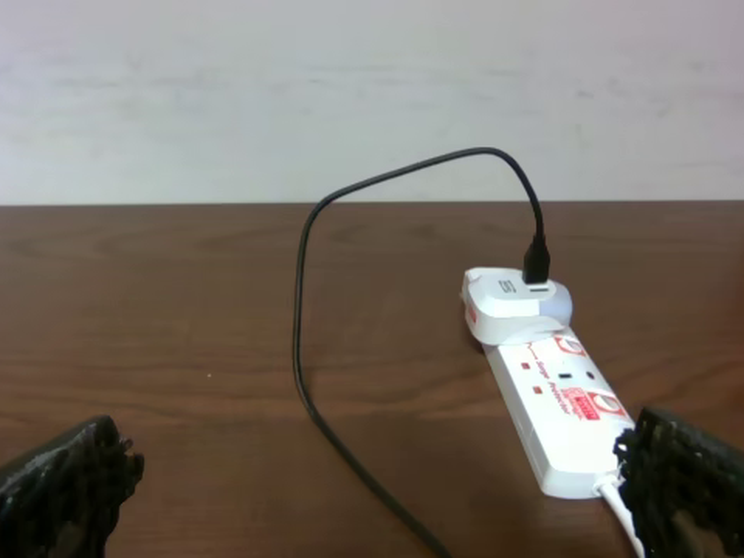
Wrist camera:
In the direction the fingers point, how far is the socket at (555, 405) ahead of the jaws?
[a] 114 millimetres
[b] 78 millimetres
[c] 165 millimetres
c
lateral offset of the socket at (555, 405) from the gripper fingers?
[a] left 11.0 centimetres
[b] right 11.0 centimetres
b
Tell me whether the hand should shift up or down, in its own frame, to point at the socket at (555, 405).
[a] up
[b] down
b
